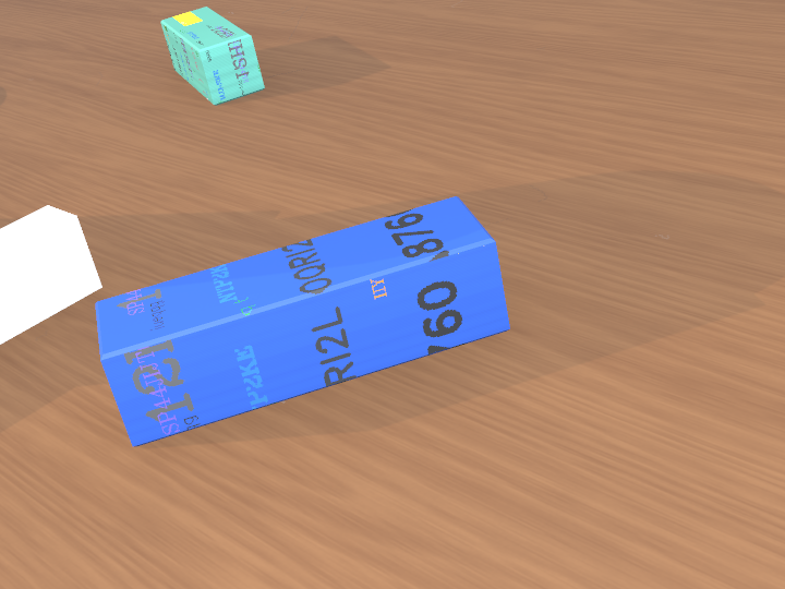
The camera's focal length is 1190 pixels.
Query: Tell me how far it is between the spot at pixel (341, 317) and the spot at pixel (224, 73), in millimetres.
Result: 209
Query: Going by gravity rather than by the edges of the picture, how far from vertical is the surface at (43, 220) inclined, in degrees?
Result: 90
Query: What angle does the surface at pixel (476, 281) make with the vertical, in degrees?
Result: 0
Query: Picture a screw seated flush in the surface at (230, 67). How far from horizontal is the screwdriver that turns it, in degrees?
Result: 0
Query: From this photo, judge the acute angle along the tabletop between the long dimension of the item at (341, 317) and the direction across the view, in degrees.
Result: 15
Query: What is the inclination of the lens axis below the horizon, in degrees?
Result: 29
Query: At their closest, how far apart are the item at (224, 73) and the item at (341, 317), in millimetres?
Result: 182
